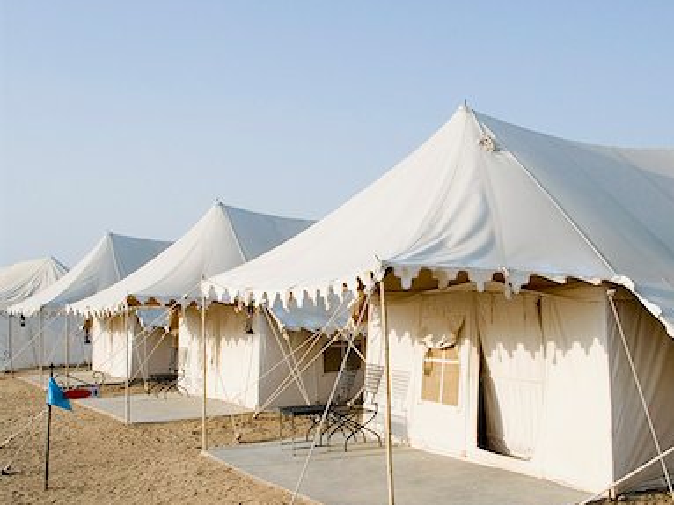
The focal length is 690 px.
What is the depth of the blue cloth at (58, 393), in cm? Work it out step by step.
Endpoints: (49, 377), (70, 410)
True size ≈ 37.6 cm
Size in pixels = √((70 - 49)² + (410 - 377)²) = 39 px
Distance from the camera = focal length · true size / size in pixels = 690 · 37.6 / 39 = 665.2 cm
